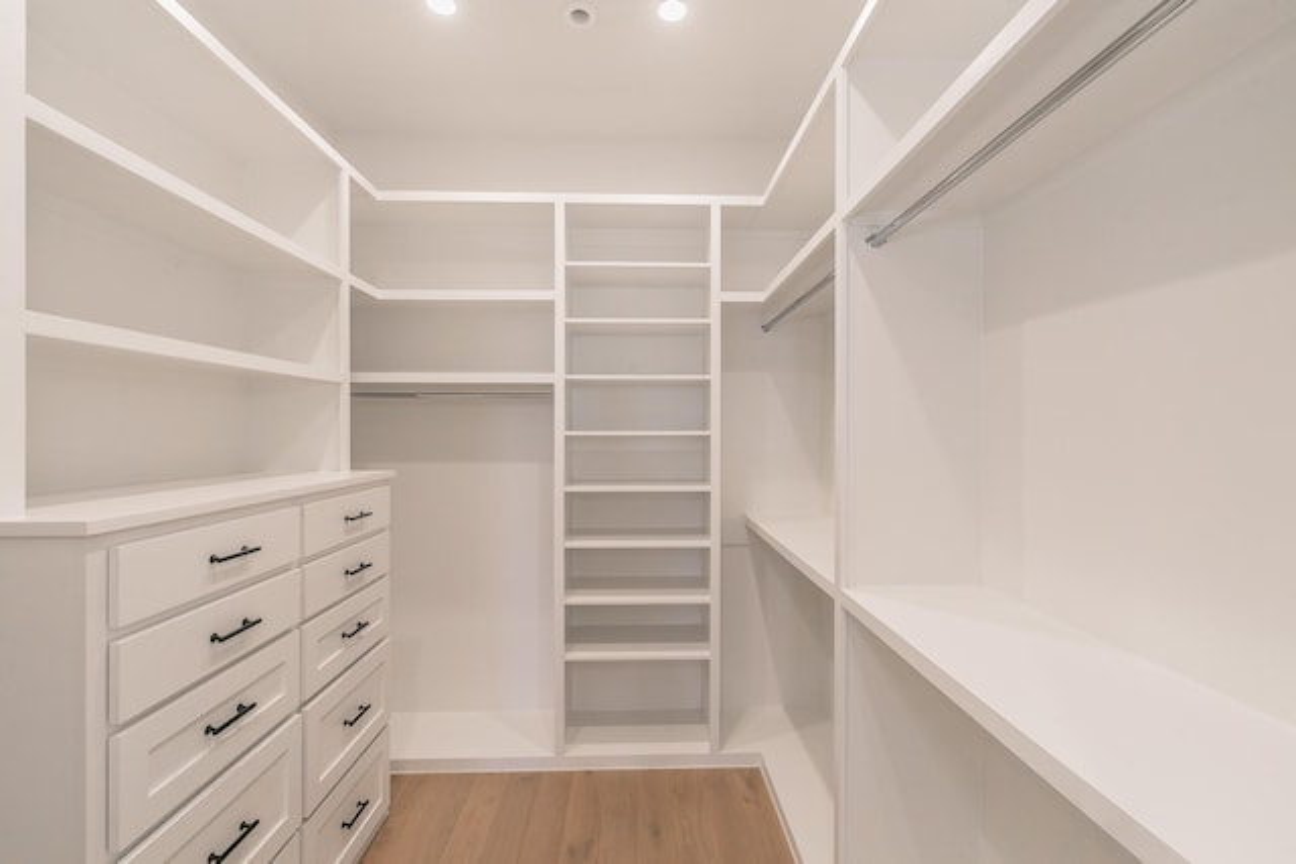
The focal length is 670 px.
The estimated depth of the drawer front near (197,737) from the camera is 1.49 m.
The tall column of cubby shelves lies at roughly 2.87 m from the camera.
Straight-line distance, the white shelf near (152,199) to the tall column of cubby shelves near (636,478): 1.86 m.
The closet rod near (798,302) and the drawer front near (197,737) are 2.13 m apart.
